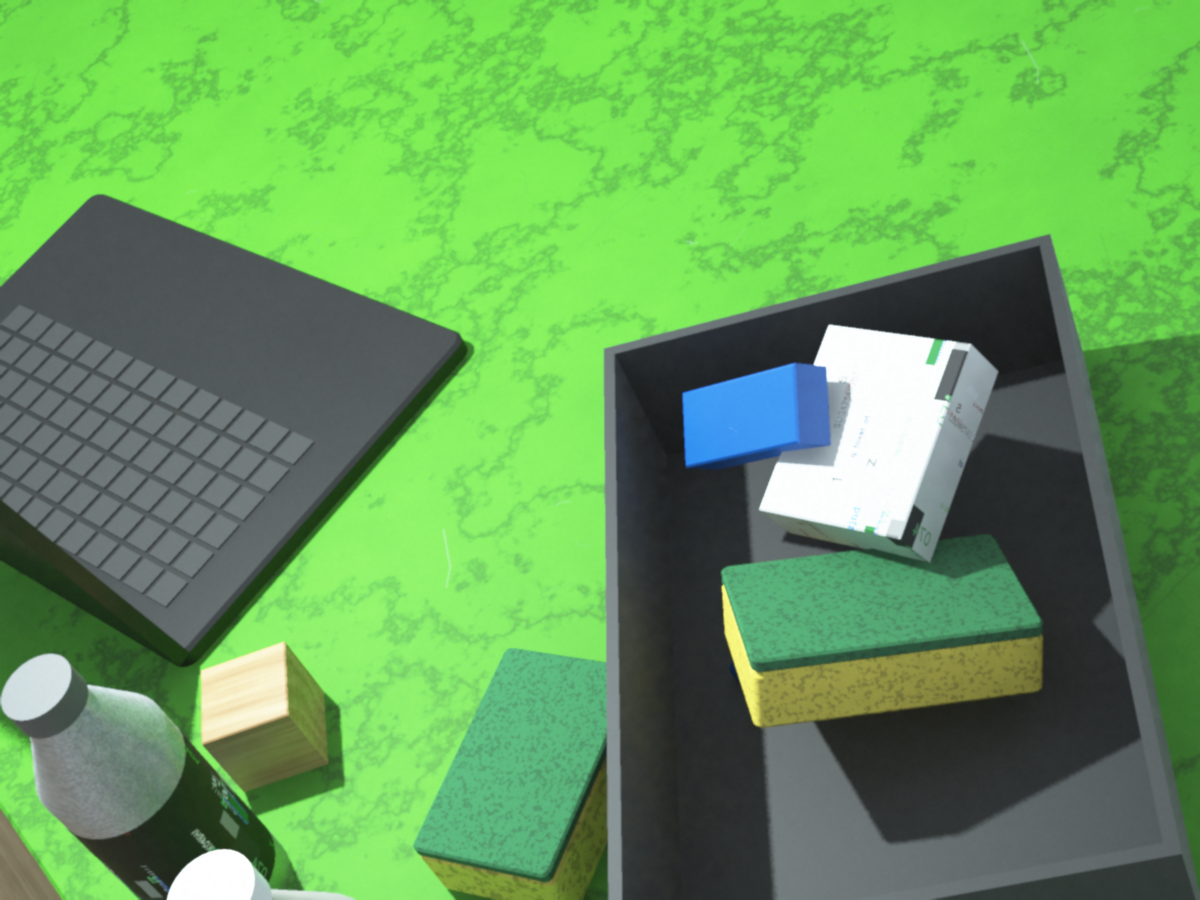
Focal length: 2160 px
What's the distance from my viewpoint to the bottle located at (x=131, y=781)?
[A] 1.86 meters
[B] 0.84 meters
[C] 1.25 meters
B
Give me the depth of the spot at pixel (x=370, y=280).
[A] 0.68 meters
[B] 1.17 meters
B
How far from the box located at (x=885, y=443) is the spot at pixel (x=547, y=189)?
[A] 0.36 meters
[B] 0.22 meters
[C] 0.59 meters
A
Which one's further back, the box located at (x=885, y=443) or the spot at pixel (x=547, y=189)?
[A] the box located at (x=885, y=443)
[B] the spot at pixel (x=547, y=189)
B
What depth does the camera see the sponge located at (x=526, y=785) at?
[A] 1.42 meters
[B] 0.87 meters
B
